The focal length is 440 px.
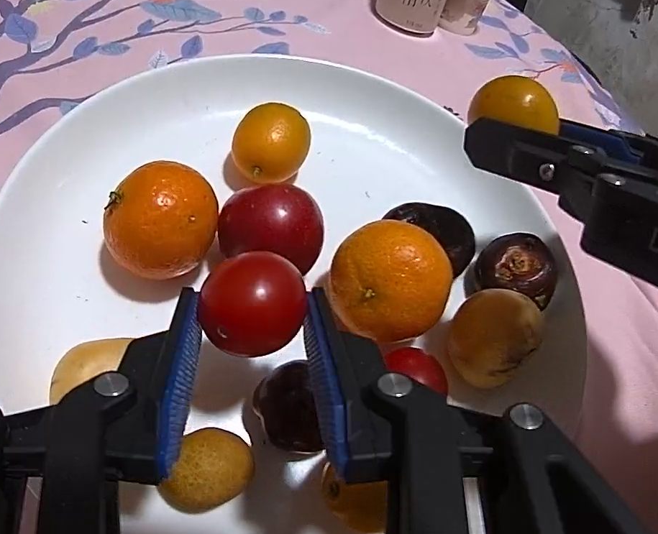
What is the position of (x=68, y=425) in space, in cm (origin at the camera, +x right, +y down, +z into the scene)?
(-4.2, 2.9, 6.2)

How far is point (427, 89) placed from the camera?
12.53 inches

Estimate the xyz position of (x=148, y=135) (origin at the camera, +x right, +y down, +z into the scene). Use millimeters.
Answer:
(-87, -63, 195)

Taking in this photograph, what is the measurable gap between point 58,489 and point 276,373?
0.303ft

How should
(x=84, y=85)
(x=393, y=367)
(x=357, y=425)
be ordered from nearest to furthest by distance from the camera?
(x=357, y=425), (x=393, y=367), (x=84, y=85)

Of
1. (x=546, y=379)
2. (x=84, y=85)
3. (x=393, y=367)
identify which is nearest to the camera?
(x=393, y=367)

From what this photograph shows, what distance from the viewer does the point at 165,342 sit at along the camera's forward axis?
91mm

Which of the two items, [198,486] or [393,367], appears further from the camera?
[393,367]

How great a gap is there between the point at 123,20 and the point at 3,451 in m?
0.327

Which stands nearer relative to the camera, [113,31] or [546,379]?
[546,379]

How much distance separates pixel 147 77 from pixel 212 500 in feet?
0.624

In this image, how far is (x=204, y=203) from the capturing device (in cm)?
15.1

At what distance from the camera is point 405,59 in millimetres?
340

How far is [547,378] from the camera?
0.173m

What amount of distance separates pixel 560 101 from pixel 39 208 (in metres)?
0.429

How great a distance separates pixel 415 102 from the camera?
236 mm

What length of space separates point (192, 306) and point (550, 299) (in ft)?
0.529

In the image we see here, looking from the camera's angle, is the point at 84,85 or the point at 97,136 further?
the point at 84,85

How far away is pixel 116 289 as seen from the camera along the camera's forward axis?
0.160 meters

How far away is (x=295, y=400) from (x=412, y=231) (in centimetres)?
7.1

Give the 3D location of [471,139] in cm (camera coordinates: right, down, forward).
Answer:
(5.3, -4.4, 15.0)

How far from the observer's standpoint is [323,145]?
9.16 inches

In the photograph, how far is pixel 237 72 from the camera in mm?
218
